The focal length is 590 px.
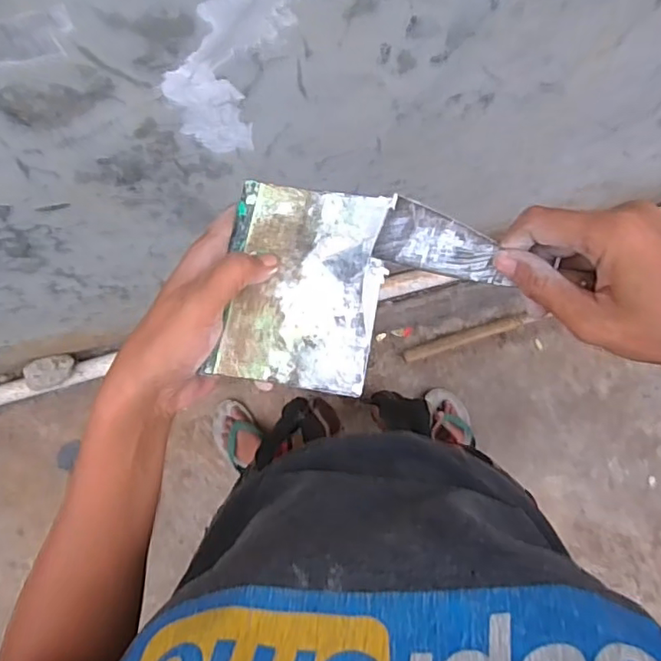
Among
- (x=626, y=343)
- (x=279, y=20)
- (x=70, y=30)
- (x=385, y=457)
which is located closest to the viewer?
(x=626, y=343)

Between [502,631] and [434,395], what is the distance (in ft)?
3.665

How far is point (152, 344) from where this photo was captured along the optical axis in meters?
0.303

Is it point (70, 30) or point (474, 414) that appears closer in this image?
point (70, 30)

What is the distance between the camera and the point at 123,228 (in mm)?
637

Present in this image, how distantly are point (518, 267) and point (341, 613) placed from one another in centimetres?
18.9

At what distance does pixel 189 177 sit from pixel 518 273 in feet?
1.148

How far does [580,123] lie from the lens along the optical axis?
0.678 m

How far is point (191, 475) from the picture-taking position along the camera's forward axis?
137.0 cm

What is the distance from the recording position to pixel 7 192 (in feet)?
1.584

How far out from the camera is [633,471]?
1.325 m

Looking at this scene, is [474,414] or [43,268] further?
[474,414]

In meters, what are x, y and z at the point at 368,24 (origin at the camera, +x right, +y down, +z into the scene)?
(0.025, -0.199, 0.381)

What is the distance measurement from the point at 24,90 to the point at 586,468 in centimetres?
133.2

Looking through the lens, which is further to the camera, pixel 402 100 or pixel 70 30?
pixel 402 100

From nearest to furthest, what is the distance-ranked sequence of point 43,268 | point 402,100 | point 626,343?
point 626,343
point 402,100
point 43,268

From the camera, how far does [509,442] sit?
53.87 inches

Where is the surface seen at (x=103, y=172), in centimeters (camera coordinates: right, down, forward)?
(-19.1, -13.3, 49.4)

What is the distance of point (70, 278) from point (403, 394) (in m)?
0.811

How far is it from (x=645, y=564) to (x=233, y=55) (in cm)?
141.6

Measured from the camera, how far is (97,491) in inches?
13.05

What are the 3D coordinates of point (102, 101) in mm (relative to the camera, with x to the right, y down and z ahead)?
(-152, -152, 390)

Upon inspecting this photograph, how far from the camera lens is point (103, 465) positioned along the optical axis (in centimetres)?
32.5
